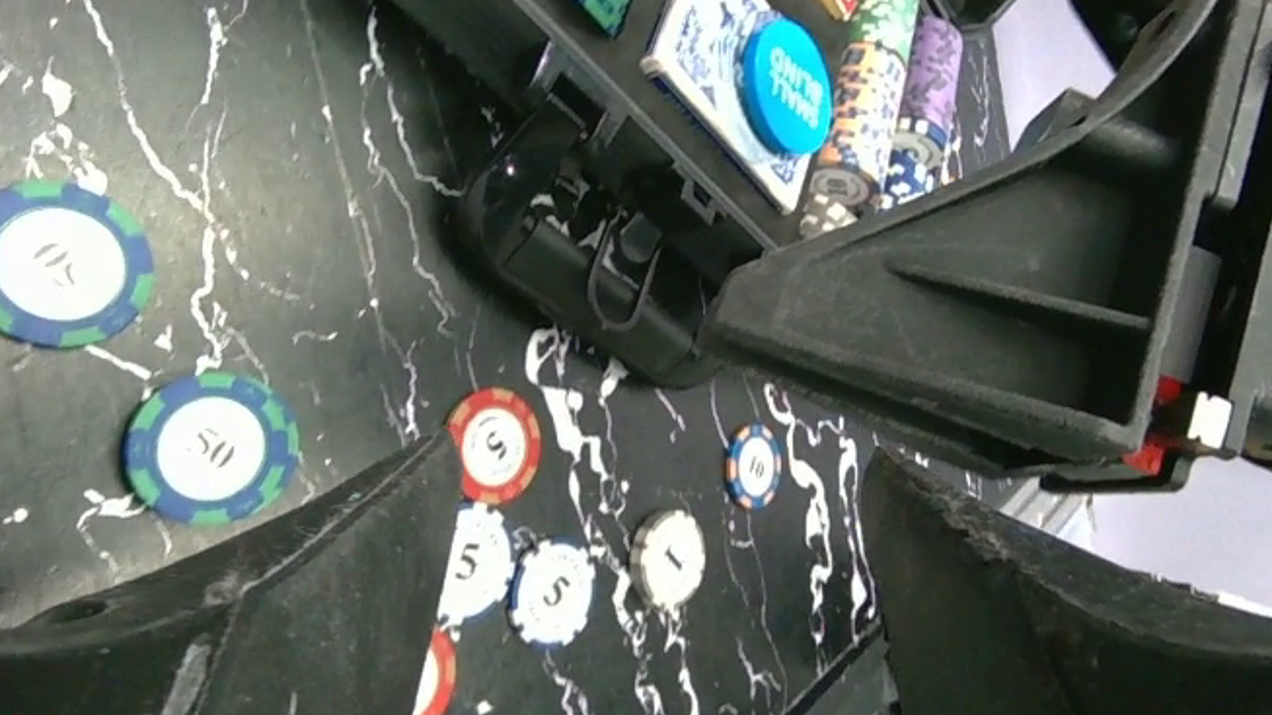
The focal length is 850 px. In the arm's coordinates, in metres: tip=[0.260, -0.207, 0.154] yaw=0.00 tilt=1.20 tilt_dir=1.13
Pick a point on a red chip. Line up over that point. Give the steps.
Red chip: at (495, 421)
Spot straight below the gripper: (302, 461)
Gap right in the picture ~ 0.068 m
Gap up in the picture ~ 0.014 m
Picture right, in the arm's axes = (cos(yaw), sin(yaw)) = (cos(0.00), sin(0.00)) = (1.000, 0.000)
Picture up, in the arm's axes = (-sin(yaw), cos(yaw)) = (0.000, 1.000)
Move = gap right * picture right + gap up * picture up = 0.068 * (1.000, 0.000) + 0.014 * (0.000, 1.000) = (0.068, 0.014) m
Target = tip + move = (0.260, -0.207) + (0.068, 0.014) = (0.328, -0.193) m
Distance to move = sqrt(0.068**2 + 0.014**2) = 0.069 m
Already lined up (within 0.02 m)? 0.069 >= 0.02, so no
